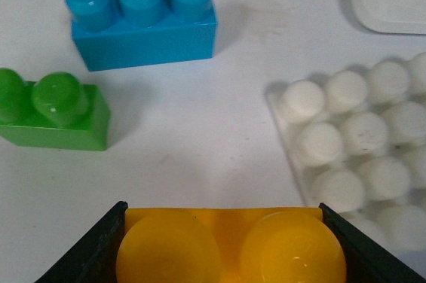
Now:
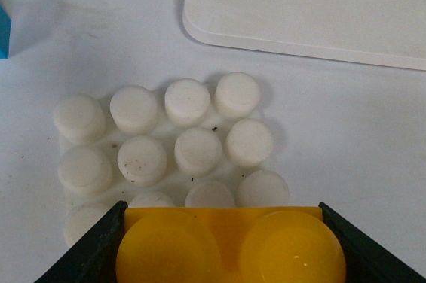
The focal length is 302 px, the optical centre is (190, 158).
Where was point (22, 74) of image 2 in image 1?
[227, 70]
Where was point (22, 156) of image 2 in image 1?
[246, 138]
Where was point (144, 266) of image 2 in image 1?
moved
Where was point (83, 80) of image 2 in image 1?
[279, 72]
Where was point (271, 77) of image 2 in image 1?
out of view
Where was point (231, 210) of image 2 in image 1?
moved
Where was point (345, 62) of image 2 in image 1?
out of view
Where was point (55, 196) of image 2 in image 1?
[281, 170]
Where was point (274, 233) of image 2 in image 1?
moved
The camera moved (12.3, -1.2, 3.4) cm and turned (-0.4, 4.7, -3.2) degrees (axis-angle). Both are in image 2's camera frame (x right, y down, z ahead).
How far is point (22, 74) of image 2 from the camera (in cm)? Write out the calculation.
Same point in image 1: (227, 70)
Lens distortion: small
With the camera's turn undone = (227, 70) rotated by (0.4, -4.7, 3.2) degrees = (207, 70)
Parallax in x = 207 - 22 = 185 px
Pixels from centre = 207 - 190 = 17 px
Depth = (focal length * move right - pixels from centre * move ahead) / parallax = (302 * 12.3 - 17 * 3.4) / 185 = (3714.6 - 57.8) / 185 = 3656.8 / 185 = 19.8 cm
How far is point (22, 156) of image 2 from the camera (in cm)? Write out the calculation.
Same point in image 1: (246, 138)
Lens distortion: small
With the camera's turn undone = (246, 138) rotated by (0.4, -4.7, 3.2) degrees = (222, 139)
Parallax in x = 222 - 22 = 200 px
Pixels from centre = 222 - 190 = 32 px
Depth = (focal length * move right - pixels from centre * move ahead) / parallax = (302 * 12.3 - 32 * 3.4) / 200 = (3714.6 - 108.8) / 200 = 3605.8 / 200 = 18.0 cm
